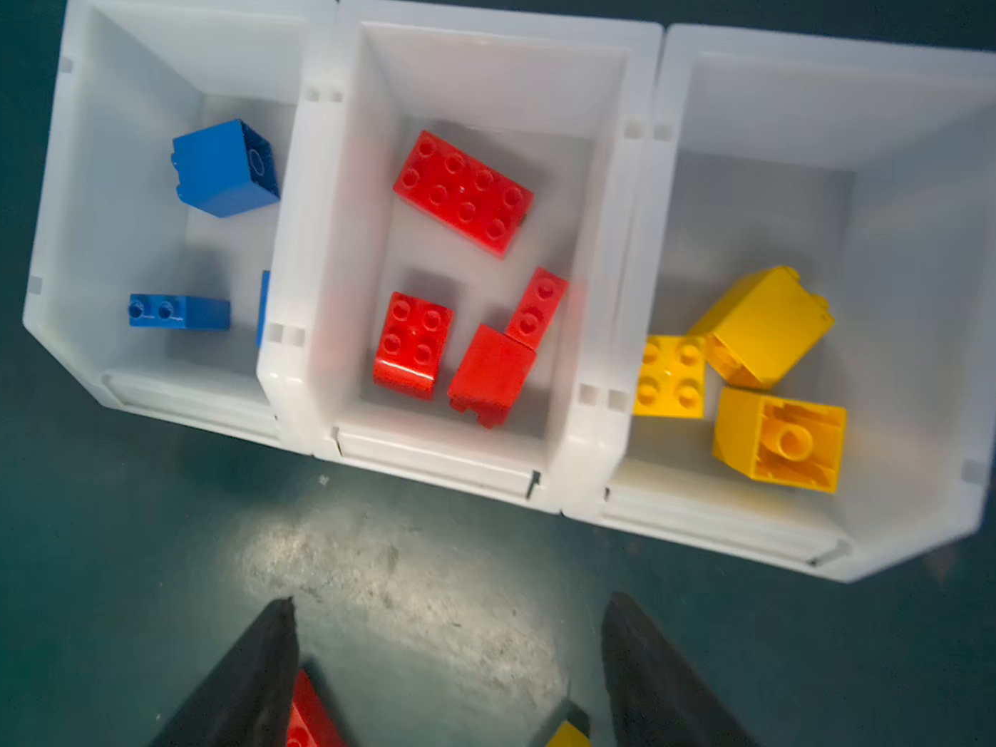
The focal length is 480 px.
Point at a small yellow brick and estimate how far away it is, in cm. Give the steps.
Pixel: (671, 389)
Edges: (668, 416), (672, 336)
Span in the image = sqrt((672 - 668)^2 + (416 - 336)^2) = 80 px
Physical span: about 3.2 cm
Distance from the camera = focal length * physical span / span in the image = 480 * 3.2 / 80 = 19.2 cm
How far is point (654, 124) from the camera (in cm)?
16.7
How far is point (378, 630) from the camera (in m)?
0.265
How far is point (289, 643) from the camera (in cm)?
9.3
